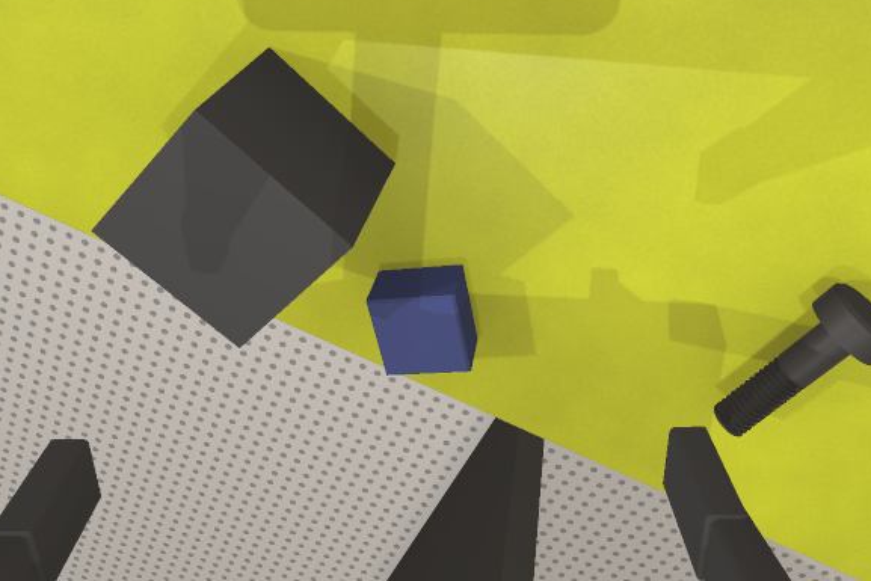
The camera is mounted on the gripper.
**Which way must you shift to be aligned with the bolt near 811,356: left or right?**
right

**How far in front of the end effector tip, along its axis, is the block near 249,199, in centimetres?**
4.7 centimetres

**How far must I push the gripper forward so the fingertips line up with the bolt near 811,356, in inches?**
2.2 inches

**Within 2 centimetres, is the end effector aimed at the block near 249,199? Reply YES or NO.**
NO

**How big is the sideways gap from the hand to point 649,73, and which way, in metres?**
0.055 metres to the right

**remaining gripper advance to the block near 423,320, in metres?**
0.070 metres

